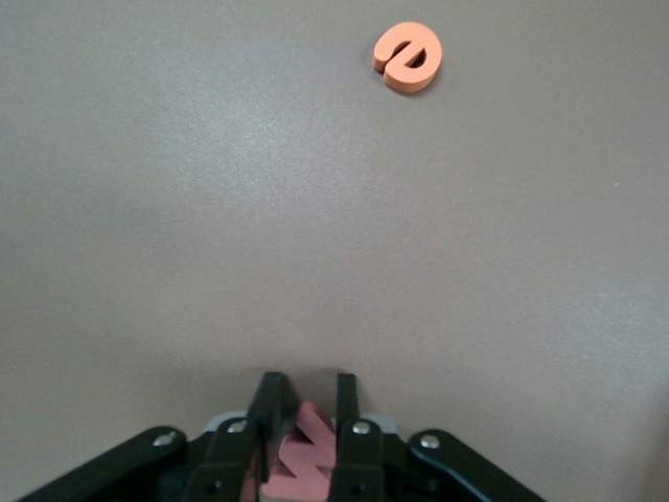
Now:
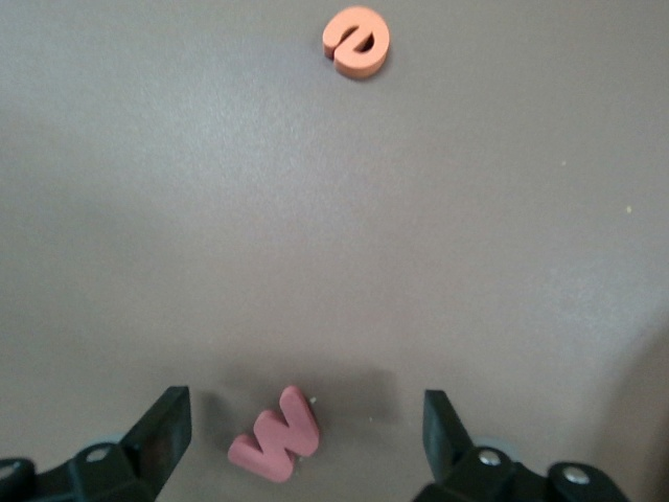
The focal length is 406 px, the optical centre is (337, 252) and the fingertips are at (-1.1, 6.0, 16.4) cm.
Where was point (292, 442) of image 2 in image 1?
[320, 459]
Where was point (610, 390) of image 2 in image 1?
[663, 422]
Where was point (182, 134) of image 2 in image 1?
[228, 144]
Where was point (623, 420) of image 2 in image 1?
out of view
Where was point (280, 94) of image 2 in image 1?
[328, 107]
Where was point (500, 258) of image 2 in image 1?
[547, 280]
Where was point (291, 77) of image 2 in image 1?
[339, 91]
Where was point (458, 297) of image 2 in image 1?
[503, 318]
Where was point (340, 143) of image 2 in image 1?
[387, 158]
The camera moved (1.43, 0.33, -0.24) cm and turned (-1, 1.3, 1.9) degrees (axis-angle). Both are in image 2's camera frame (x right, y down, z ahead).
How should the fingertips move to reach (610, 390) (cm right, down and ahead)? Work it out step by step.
Match in image 1: (663, 422)
Lens distortion: small
Corrected for the turn = (663, 422) rotated by (1, -1.3, -1.9) degrees = (651, 400)
Disparity in x = 651 - 610 = 41 px
Pixels from centre = 651 - 337 = 314 px
Depth = (focal length × move right - pixels from centre × move ahead) / disparity = (406 × 1.43 - 314 × (-0.24)) / 41 = (580.58 - (-75.36)) / 41 = 655.94 / 41 = 16.0 cm
Right of the camera ≈ 10.9 cm
Down from the camera ≈ 5.5 cm
From the fingertips = (right, down, depth) - fingertips = (10.9, 5.5, 16.0) - (-1.1, 6.0, 16.4) = (12.0, -0.5, -0.4) cm
Between the fingers? no
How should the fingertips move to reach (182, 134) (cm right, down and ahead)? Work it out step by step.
Match in image 1: (228, 144)
Lens distortion: small
Corrected for the turn = (228, 144) rotated by (1, -1.3, -1.9) degrees = (214, 140)
Disparity in x = 214 - 182 = 32 px
Pixels from centre = 214 - 337 = -123 px
Depth = (focal length × move right - pixels from centre × move ahead) / disparity = (406 × 1.43 - (-123) × (-0.24)) / 32 = (580.58 - 29.52) / 32 = 551.06 / 32 = 17.2 cm
Right of the camera = (x - centre x) × depth / focal length = (182 - 337) × 17.2 / 406 = -6.6 cm
Down from the camera = (y - centre y) × depth / focal length = (134 - 252) × 17.2 / 406 = -5.0 cm
From the fingertips = (right, down, depth) - fingertips = (-6.6, -5.0, 17.2) - (-1.1, 6.0, 16.4) = (-5.5, -11.0, 0.8) cm
Between the fingers? no
